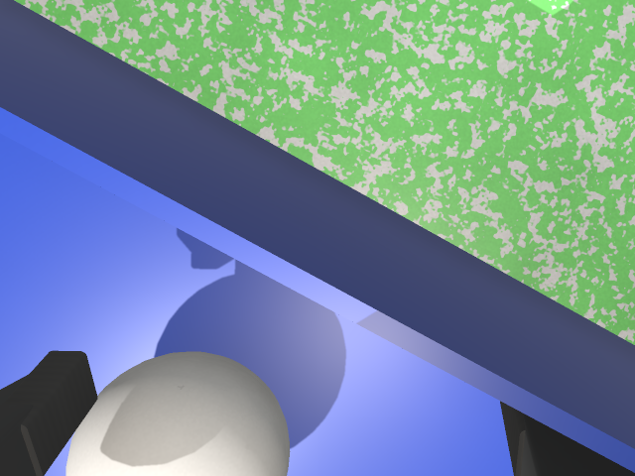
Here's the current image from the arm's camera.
Input: fingers -> the point at (370,178): lateral, vertical, depth in m?
Output: Should be 0.012m to the right, 0.024m up and 0.051m forward.
Input: Along the line the hand is pointing, how far ahead of the fingertips does the point at (291,363) lie in m?
Output: Roughly 0.035m.
Input: How far do I need to slide sideways to line up with the point at (291,363) in m?
Output: About 0.009m to the left.
